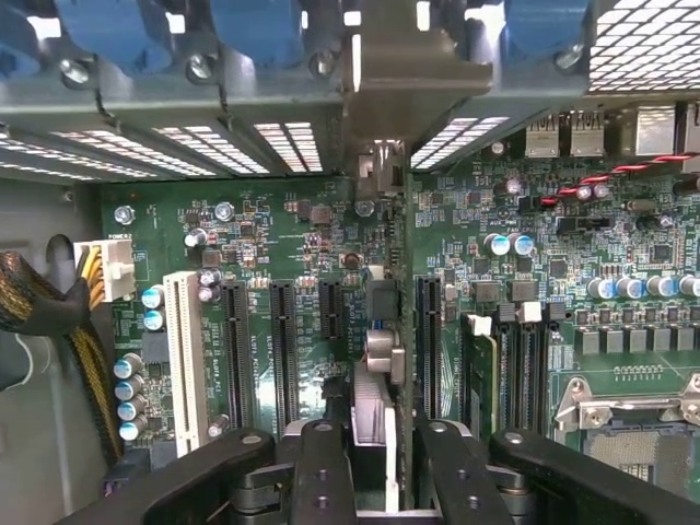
The range from the camera to the spot at pixel x=514, y=319 is 17.6 cm.
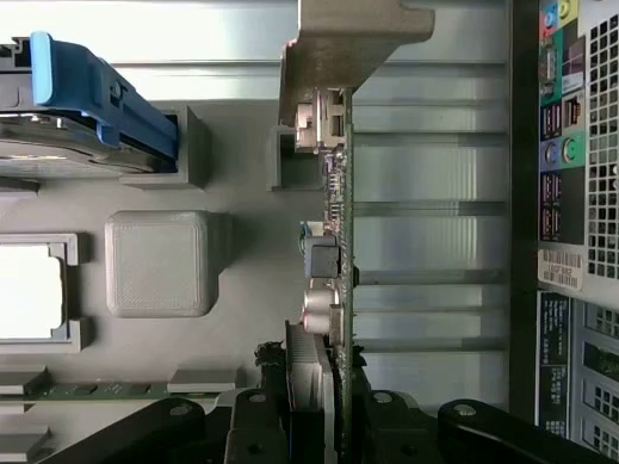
The range from the camera to the spot at pixel x=425, y=452 is 8.5 cm.
